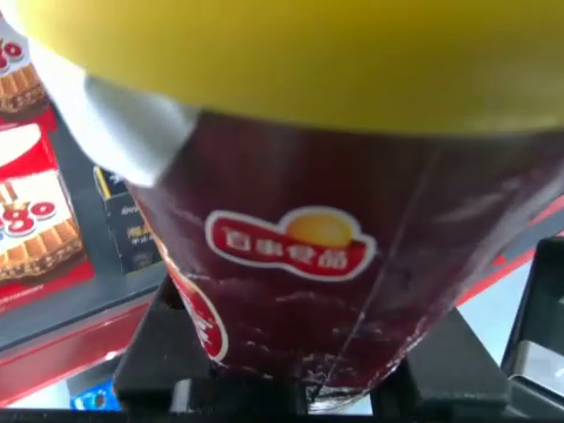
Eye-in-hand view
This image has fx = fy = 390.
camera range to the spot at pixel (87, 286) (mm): 347
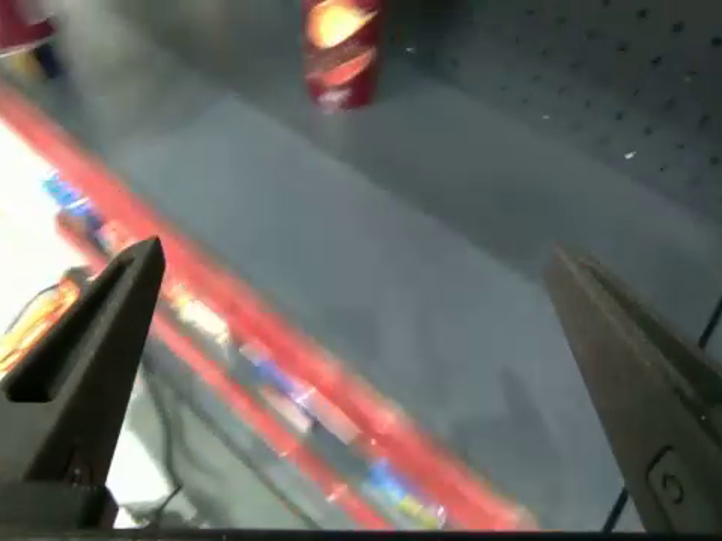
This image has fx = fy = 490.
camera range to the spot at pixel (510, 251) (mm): 389
